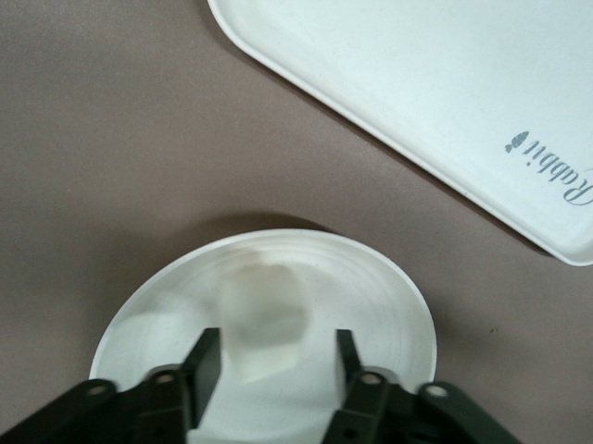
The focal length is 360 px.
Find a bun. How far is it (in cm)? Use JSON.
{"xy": [264, 319], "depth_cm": 19.6}
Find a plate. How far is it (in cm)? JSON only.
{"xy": [399, 305], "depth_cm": 21.4}
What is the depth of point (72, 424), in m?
0.10
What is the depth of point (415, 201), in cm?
20.9
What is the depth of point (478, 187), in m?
0.21
